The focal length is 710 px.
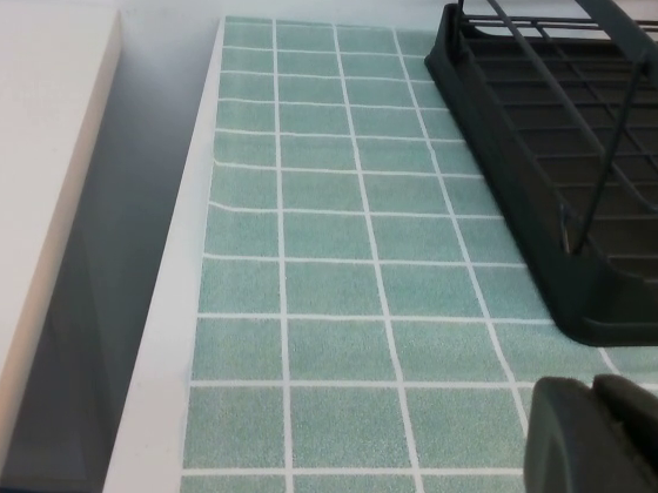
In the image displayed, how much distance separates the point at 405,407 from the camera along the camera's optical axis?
12.44 inches

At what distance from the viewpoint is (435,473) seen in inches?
11.49

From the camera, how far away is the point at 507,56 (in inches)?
22.94

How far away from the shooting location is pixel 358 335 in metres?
0.348

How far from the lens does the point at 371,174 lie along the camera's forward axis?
1.494 feet

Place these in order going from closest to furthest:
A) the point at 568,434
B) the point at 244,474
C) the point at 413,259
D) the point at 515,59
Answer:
the point at 568,434 < the point at 244,474 < the point at 413,259 < the point at 515,59

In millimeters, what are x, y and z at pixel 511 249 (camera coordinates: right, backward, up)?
(103, -406, -2)

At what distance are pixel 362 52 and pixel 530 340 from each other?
323mm

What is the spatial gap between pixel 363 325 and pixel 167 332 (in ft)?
0.312

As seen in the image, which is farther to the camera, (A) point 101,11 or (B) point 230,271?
(A) point 101,11

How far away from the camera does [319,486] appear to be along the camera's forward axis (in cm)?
28.4

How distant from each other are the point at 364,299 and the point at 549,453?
26.2 centimetres

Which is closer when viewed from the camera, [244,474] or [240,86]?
[244,474]

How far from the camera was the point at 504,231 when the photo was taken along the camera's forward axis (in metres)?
0.418

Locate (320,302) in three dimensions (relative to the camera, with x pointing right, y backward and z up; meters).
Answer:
(-0.004, -0.363, -0.028)

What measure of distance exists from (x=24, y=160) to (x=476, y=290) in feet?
0.936

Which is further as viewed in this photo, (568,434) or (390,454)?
(390,454)

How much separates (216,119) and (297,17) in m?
0.179

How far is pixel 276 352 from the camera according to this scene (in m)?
0.336

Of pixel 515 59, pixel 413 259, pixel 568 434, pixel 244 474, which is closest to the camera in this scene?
pixel 568 434

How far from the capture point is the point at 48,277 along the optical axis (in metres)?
0.381

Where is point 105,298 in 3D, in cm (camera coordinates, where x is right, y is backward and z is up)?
(-25.7, -81.8, -6.0)

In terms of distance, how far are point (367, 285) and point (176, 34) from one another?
1.211 ft
